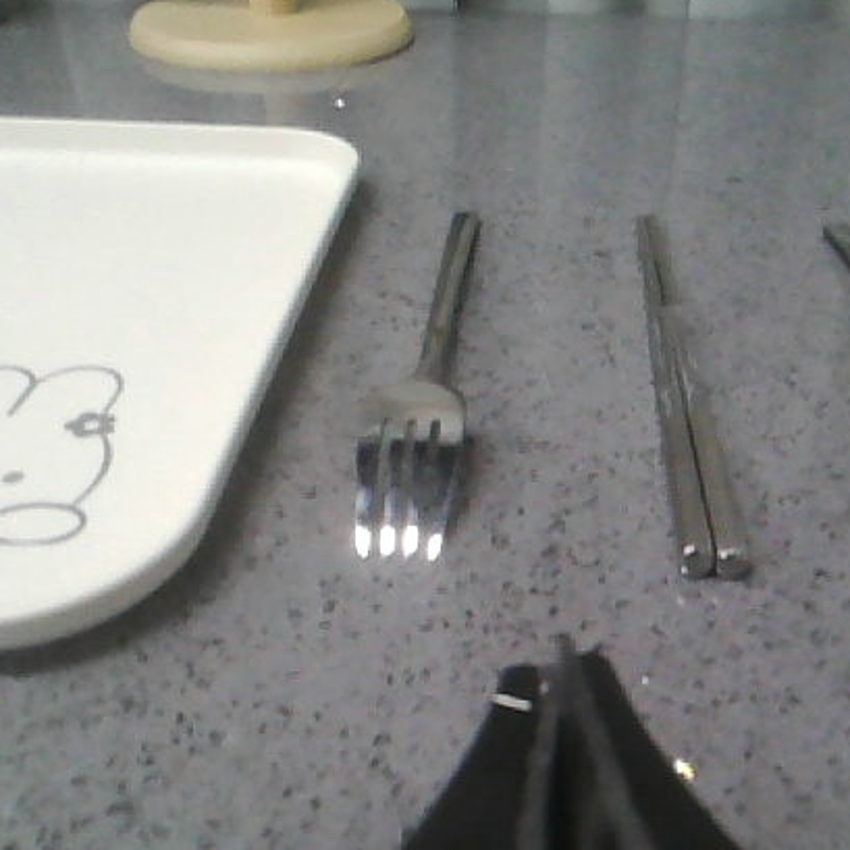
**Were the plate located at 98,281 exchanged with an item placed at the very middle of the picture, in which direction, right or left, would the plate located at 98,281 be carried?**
right

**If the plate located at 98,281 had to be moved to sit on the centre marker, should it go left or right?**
right

